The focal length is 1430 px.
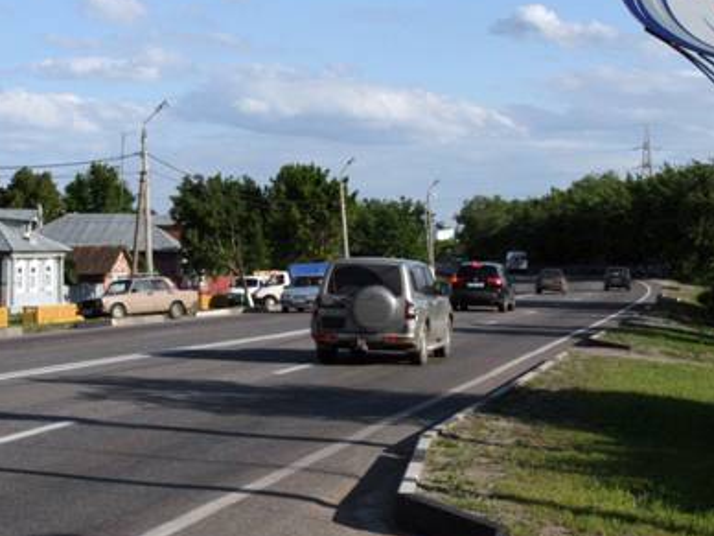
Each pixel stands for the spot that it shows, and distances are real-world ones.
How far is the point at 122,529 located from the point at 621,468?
15.8 ft

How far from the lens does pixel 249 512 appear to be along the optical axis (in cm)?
1050

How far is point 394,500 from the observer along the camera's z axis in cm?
1099

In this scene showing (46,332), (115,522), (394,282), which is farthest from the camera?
(46,332)

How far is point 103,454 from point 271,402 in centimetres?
530

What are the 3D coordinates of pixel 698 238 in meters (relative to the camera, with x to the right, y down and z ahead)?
(18.07, -1.55, 75.54)

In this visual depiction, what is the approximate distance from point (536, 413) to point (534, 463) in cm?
396

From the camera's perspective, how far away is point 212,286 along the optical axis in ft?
249

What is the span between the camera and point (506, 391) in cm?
1914

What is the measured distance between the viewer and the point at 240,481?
11918 millimetres

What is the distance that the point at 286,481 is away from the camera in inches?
474

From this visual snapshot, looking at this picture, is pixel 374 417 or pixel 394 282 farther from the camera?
pixel 394 282

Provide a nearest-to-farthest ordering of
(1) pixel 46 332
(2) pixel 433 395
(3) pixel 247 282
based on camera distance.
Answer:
1. (2) pixel 433 395
2. (1) pixel 46 332
3. (3) pixel 247 282

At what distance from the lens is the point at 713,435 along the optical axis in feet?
48.9

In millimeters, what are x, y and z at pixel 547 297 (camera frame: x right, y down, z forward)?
(10409, 1618, 77862)

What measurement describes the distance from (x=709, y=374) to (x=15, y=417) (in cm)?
1279

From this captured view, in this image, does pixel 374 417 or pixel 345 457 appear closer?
pixel 345 457

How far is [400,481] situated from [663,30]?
4.36 meters

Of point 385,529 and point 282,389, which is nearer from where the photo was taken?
point 385,529

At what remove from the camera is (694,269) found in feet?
255

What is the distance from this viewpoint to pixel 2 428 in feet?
48.8

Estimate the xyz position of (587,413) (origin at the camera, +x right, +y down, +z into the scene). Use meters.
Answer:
(2.72, 1.71, 16.73)

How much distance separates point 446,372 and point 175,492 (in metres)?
12.9
